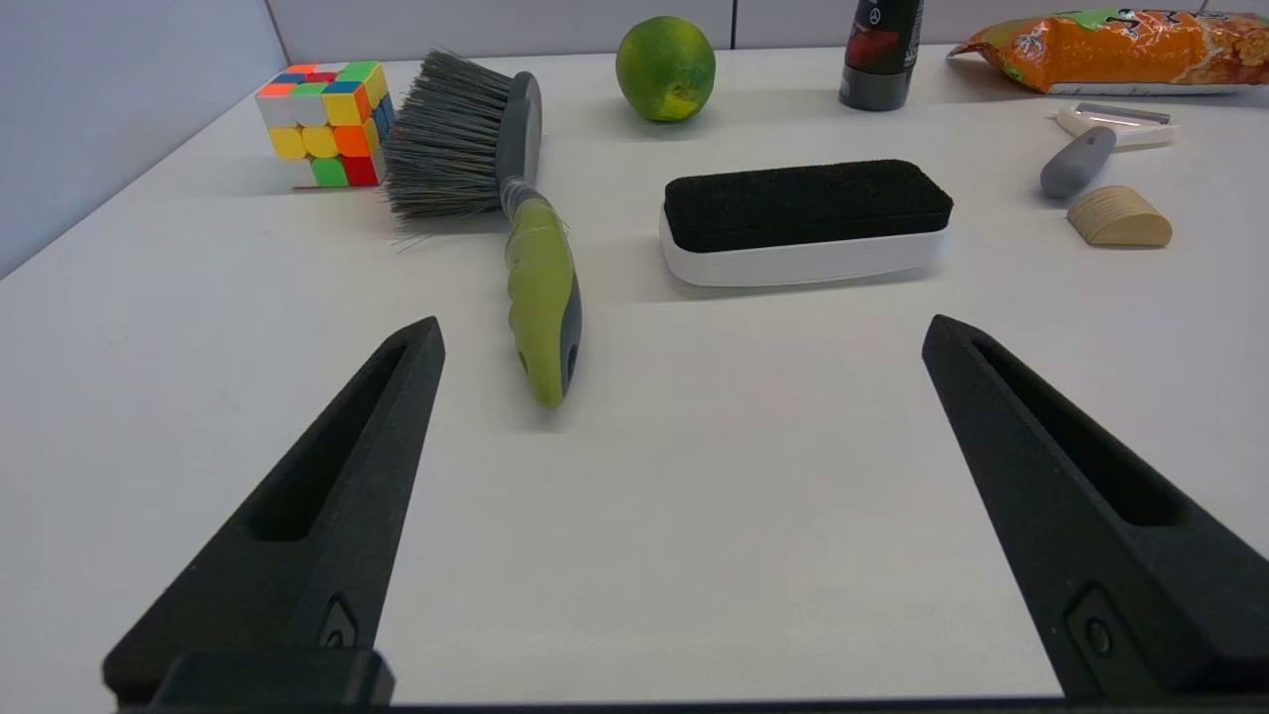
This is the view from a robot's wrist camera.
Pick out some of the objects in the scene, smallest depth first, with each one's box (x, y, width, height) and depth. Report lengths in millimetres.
- green handled brush: [384, 51, 197, 358]; 340 mm
- rubik's cube: [256, 61, 139, 126]; 361 mm
- green lime: [616, 16, 100, 105]; 404 mm
- black bottle: [839, 0, 84, 111]; 424 mm
- orange snack bag: [949, 8, 320, 86]; 442 mm

